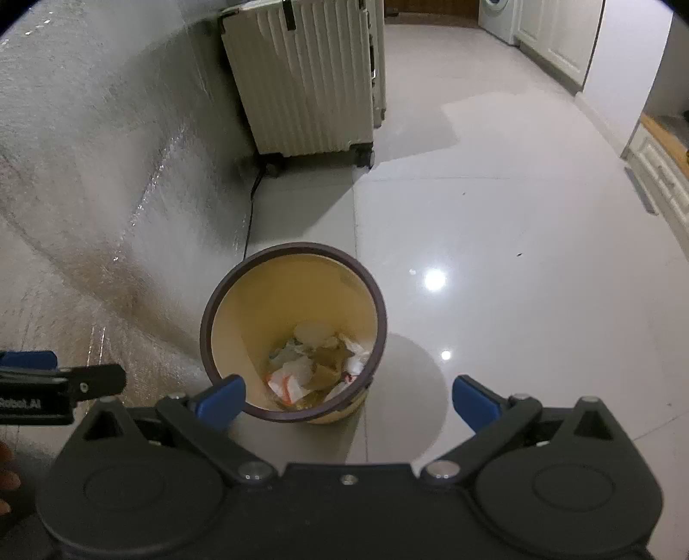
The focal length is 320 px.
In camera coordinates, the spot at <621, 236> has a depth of 71.9 cm.
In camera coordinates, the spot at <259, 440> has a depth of 57.4 cm.
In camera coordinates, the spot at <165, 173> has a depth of 42.1 cm.
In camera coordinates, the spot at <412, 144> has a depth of 94.8 cm.
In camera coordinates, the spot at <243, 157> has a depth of 77.8 cm.
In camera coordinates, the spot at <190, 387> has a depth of 48.5 cm.
